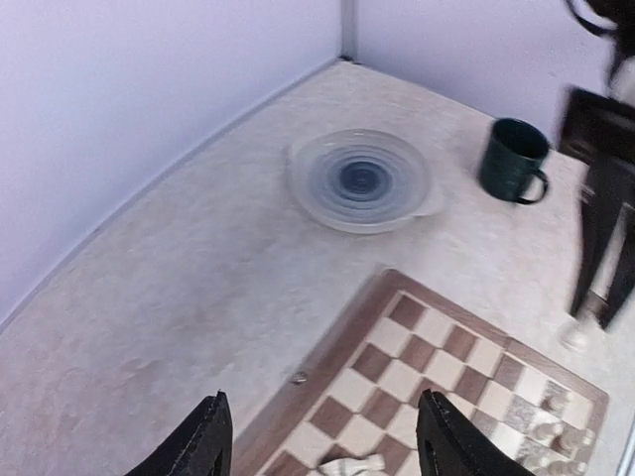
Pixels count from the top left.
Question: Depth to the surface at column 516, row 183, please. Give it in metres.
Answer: about 0.405 metres

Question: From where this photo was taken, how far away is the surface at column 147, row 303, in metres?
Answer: about 0.367 metres

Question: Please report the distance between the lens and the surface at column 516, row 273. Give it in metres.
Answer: about 0.372 metres

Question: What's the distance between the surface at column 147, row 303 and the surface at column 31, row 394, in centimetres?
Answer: about 20.1 centimetres

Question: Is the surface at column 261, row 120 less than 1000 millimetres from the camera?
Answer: yes

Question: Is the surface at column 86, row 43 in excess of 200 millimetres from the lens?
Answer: yes

